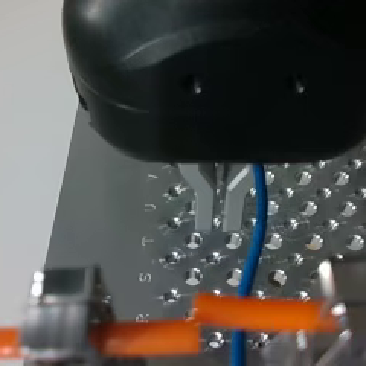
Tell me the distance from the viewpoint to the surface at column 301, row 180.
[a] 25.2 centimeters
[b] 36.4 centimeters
[a] 25.2 centimeters
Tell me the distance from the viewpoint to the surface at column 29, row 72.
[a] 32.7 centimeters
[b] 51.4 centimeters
[a] 32.7 centimeters
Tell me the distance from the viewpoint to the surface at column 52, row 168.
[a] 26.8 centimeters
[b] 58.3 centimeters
[a] 26.8 centimeters
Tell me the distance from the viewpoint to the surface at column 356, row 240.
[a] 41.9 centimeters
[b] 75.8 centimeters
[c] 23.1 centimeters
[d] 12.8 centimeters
[c] 23.1 centimeters
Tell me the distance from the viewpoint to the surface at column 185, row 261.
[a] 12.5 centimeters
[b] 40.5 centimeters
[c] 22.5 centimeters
[c] 22.5 centimeters
